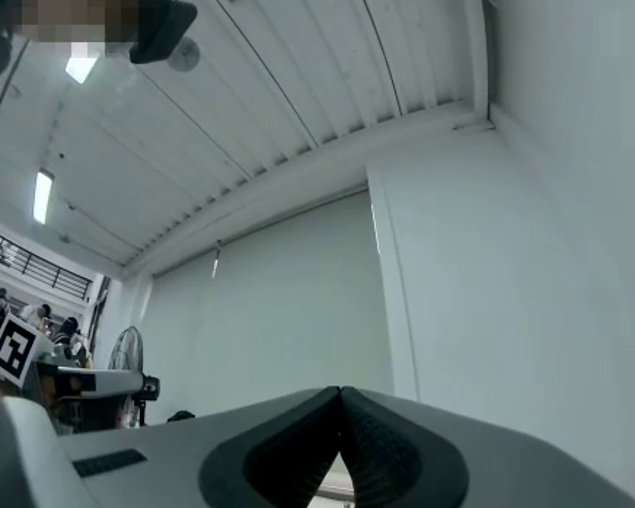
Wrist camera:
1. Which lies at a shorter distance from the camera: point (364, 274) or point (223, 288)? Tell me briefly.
Point (364, 274), it seems.
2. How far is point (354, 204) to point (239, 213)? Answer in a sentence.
They're about 1.12 m apart.
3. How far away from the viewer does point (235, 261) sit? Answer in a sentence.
It's about 2.13 m away.
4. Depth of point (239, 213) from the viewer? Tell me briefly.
Estimated at 2.13 m.
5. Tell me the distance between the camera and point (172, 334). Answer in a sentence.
It's roughly 2.18 m from the lens.
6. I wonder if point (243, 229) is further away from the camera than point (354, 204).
yes
